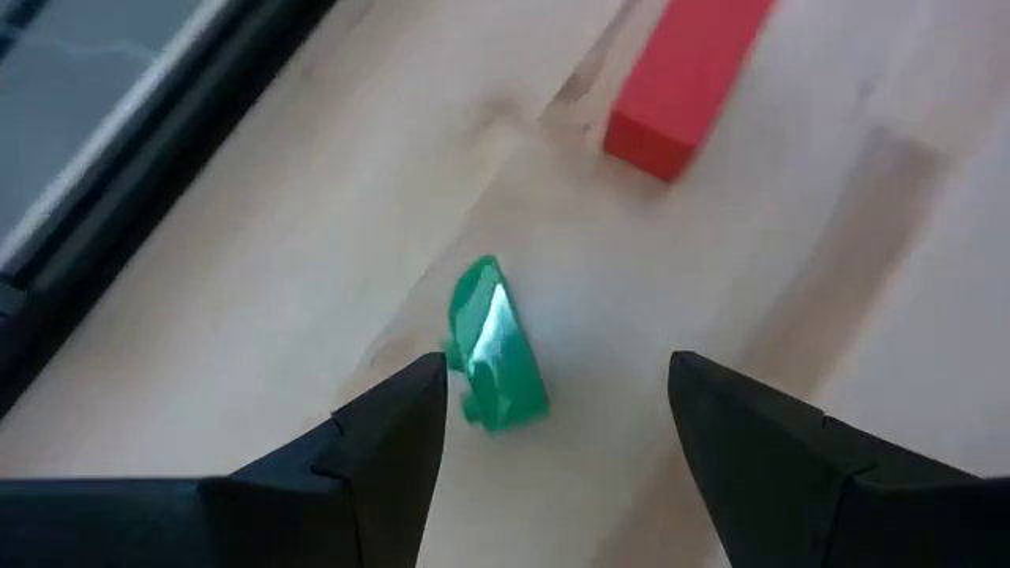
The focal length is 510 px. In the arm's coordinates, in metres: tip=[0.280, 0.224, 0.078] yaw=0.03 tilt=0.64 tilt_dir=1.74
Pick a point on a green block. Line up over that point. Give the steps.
Green block: pixel (493, 347)
Spot straight below the gripper: (561, 400)
Error right in the image ≈ -0.019 m
Error up in the image ≈ 0.012 m
Image right, in the arm's axes = (cos(yaw), sin(yaw)) = (cos(0.03), sin(0.03)) = (1.000, 0.030)
Image up, in the arm's axes = (-sin(yaw), cos(yaw)) = (-0.030, 1.000)
Move = error right * image right + error up * image up = -0.019 * (1.000, 0.030) + 0.012 * (-0.030, 1.000) = (-0.019, 0.011) m
Goal = tip + move = (0.280, 0.224) + (-0.019, 0.011) = (0.261, 0.235) m
Distance to move = sqrt((-0.019)^2 + 0.011^2) = 0.022 m
Lined up to begin with (within 0.02 m)? 0.022 >= 0.02, so no
